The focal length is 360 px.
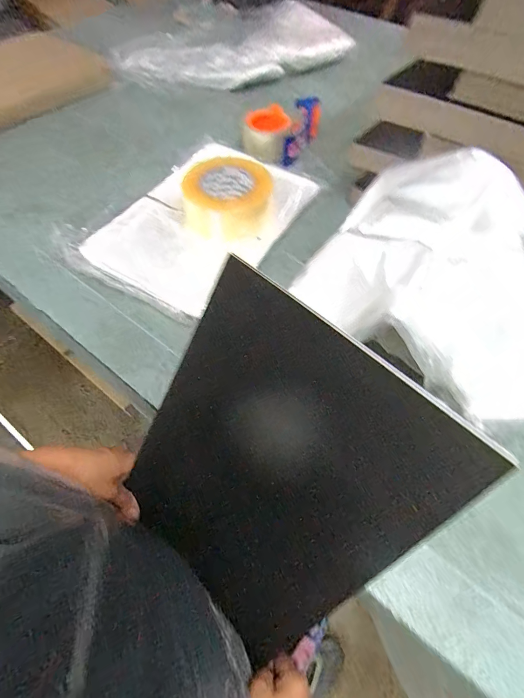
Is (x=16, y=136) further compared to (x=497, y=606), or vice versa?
(x=16, y=136)

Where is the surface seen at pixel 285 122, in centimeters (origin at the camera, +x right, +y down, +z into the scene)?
(4.4, -42.2, 66.4)

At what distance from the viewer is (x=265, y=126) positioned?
25.79 inches

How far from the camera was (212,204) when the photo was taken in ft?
1.711

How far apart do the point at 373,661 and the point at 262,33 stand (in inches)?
64.84

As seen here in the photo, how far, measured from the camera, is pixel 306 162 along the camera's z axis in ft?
2.363

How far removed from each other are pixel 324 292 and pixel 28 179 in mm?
627

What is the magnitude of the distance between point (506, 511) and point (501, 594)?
7.1cm

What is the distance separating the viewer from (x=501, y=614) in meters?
0.306

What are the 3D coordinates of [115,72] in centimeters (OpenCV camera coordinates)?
(-31.7, -60.0, 77.4)

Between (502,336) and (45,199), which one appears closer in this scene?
(502,336)

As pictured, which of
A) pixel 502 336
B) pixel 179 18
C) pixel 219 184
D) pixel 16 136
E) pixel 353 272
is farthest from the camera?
pixel 179 18

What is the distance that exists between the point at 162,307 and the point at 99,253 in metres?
0.138

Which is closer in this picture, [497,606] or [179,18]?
[497,606]

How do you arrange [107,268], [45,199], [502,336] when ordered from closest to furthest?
[502,336]
[107,268]
[45,199]

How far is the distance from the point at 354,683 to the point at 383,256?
3.677ft

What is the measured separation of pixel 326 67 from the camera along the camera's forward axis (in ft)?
2.946

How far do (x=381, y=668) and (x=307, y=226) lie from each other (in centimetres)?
111.5

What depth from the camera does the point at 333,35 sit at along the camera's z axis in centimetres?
89.3

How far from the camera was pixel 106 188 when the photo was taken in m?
0.670

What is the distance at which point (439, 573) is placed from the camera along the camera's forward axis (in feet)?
1.040

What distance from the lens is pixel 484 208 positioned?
38.1 cm

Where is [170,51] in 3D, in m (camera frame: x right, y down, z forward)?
(-0.228, -0.744, 0.890)
